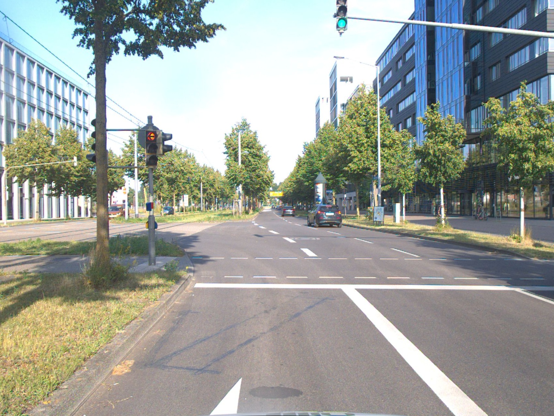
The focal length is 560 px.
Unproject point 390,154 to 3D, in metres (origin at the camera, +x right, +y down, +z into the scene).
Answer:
(8.96, -4.00, 44.00)

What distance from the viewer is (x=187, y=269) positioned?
42.3ft

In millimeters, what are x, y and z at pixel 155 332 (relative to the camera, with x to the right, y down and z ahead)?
(-1428, 1405, 6618)

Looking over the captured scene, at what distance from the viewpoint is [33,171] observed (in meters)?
63.8

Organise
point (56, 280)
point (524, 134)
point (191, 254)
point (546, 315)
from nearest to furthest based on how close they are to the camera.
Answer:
point (546, 315), point (56, 280), point (191, 254), point (524, 134)

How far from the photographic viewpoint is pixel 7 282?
1046 centimetres

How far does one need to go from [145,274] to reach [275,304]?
3.43 m

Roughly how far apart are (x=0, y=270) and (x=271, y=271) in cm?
602

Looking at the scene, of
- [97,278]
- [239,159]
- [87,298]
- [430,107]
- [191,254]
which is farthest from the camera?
[239,159]

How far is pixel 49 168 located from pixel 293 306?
200 feet

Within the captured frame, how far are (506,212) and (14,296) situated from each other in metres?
49.8

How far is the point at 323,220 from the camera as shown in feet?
117

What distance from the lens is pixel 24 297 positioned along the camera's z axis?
8.56 m

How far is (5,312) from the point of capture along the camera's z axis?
7381 millimetres

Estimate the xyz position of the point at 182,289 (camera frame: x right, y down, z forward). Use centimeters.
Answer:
(-157, 129, 926)

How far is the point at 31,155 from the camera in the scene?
61986 mm

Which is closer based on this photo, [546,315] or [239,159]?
[546,315]

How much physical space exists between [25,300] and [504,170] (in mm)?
16968

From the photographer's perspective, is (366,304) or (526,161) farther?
(526,161)

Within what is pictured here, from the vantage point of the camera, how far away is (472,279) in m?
11.6

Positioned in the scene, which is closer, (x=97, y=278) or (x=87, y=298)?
(x=87, y=298)

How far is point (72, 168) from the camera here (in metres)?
66.8

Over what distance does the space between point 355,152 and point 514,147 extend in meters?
25.0
